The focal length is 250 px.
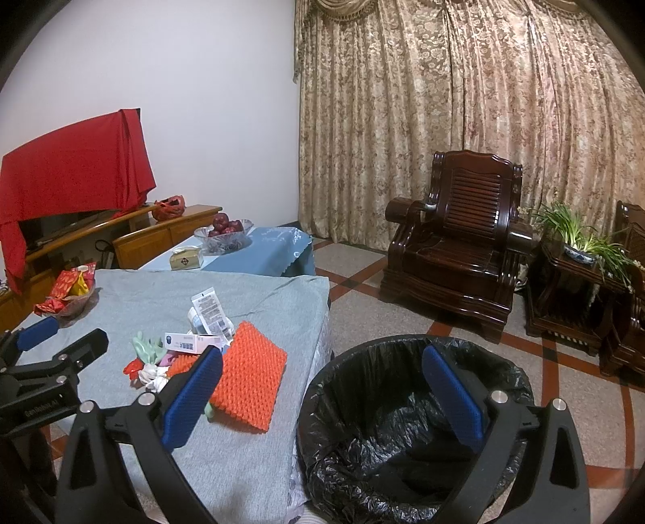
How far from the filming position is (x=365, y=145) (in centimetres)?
208.1

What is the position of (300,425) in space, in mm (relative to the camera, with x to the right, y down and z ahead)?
(-29, 189, 270)

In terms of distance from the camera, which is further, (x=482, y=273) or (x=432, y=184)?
(x=432, y=184)

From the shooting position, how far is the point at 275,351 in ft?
1.209

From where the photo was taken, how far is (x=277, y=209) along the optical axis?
2596mm

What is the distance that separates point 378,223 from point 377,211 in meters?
0.114

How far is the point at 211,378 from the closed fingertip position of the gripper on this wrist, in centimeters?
6.2

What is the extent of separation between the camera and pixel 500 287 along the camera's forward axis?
1.001 metres

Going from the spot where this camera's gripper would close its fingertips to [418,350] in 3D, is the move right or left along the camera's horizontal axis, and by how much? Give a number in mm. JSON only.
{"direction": "right", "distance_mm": 175}

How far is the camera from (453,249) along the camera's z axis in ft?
4.485

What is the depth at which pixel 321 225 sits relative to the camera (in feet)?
8.844

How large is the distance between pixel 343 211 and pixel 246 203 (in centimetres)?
98.1

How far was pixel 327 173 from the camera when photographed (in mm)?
2443

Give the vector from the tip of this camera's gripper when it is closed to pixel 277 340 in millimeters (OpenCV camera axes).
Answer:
(-89, 92, 341)

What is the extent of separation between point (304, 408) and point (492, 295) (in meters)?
1.162

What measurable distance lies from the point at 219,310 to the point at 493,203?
1755mm

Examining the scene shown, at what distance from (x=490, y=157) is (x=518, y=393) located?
67.68 inches

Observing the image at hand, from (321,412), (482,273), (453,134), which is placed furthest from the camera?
(453,134)

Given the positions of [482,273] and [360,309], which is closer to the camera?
[482,273]

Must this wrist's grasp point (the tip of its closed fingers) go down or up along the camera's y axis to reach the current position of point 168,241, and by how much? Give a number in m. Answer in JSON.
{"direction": "up", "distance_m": 0.256}

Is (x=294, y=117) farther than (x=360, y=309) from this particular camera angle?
Yes

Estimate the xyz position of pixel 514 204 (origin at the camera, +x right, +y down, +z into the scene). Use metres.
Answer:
(1.278, -0.473, 1.238)

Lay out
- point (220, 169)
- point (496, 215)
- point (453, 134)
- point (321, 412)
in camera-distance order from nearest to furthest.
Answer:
point (321, 412), point (496, 215), point (453, 134), point (220, 169)

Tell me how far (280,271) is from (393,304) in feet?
2.598

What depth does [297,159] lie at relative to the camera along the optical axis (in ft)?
8.544

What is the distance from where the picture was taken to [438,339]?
40.7cm

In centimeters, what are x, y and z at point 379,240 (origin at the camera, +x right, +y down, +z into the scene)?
(54.8, -33.7, 235.7)
